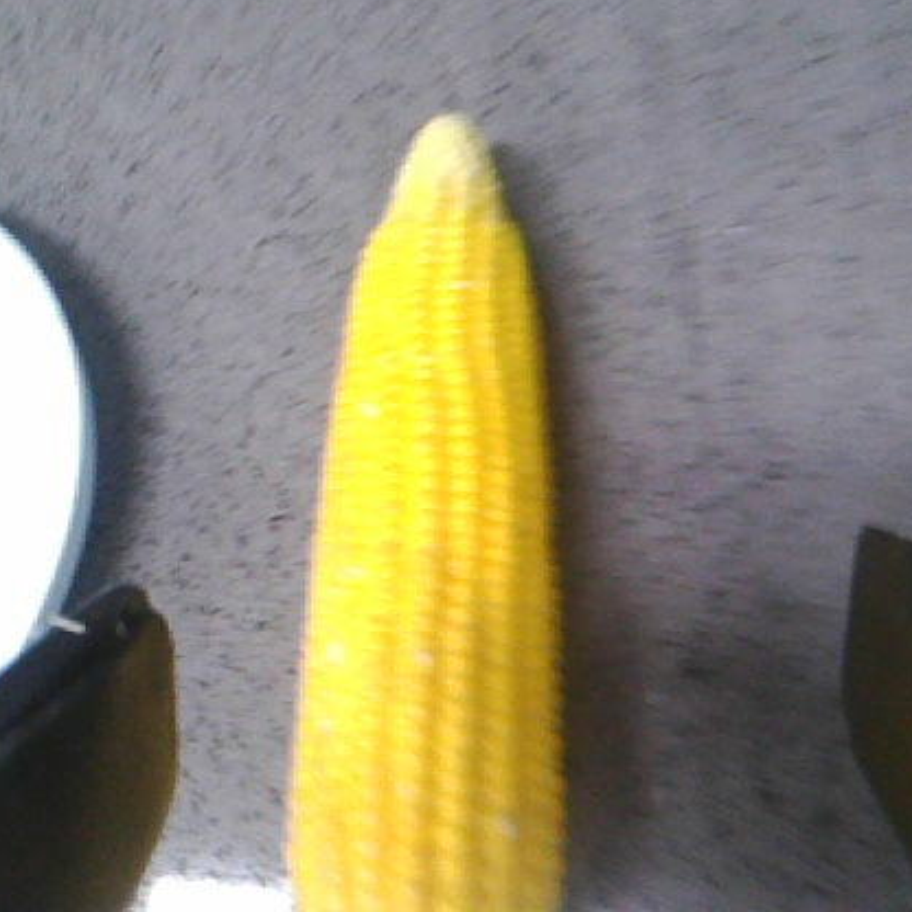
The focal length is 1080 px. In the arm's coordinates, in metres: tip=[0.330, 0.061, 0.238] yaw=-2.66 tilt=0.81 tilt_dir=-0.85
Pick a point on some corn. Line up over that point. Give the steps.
Corn: pixel (426, 785)
Going straight down, the gripper lands at: (665, 747)
Offset right in the image ≈ -0.037 m
Offset up in the image ≈ -0.008 m
Image right, in the arm's axes = (cos(yaw), sin(yaw)) = (cos(-2.66), sin(-2.66)) = (-0.886, -0.463)
Image up, in the arm's axes = (-sin(yaw), cos(yaw)) = (0.463, -0.886)
Move = offset right × image right + offset up × image up = -0.037 × (-0.886, -0.463) + (-0.008) × (0.463, -0.886) = (0.029, 0.024) m
Goal = tip + move = (0.330, 0.061) + (0.029, 0.024) = (0.359, 0.085) m
Length of the move = √(0.029² + 0.024²) = 0.038 m
Lined up to begin with (within 0.02 m)? 0.038 ≥ 0.02, so no
